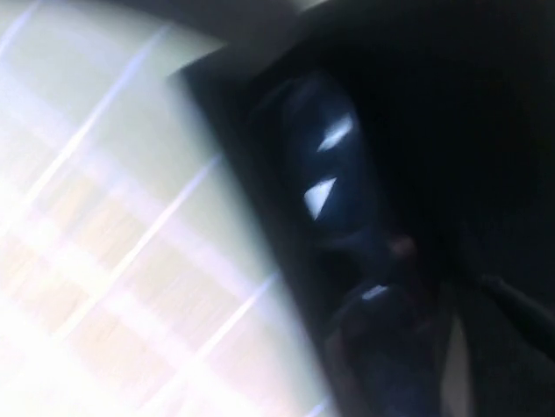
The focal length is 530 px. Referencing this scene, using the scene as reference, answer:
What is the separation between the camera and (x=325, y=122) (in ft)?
0.667

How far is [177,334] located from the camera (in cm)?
21.3

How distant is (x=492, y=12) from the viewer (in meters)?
0.197

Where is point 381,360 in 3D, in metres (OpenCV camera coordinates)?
(0.040, 0.058, 0.202)

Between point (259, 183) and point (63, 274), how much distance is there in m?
0.089

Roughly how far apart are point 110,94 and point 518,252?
0.553 ft

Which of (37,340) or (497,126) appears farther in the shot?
(37,340)

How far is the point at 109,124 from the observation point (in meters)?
0.214

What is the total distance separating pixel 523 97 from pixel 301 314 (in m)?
0.115

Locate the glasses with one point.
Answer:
(334,173)

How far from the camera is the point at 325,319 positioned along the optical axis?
0.672 feet

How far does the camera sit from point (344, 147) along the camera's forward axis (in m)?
0.203

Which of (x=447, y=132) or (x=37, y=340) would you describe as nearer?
(x=447, y=132)

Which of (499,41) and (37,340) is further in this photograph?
(37,340)

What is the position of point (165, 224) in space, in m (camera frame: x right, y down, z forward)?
(-0.045, 0.006, 0.212)

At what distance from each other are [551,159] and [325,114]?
8.3 cm

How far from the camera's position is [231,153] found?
207 millimetres

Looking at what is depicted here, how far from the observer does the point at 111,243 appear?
0.215 m
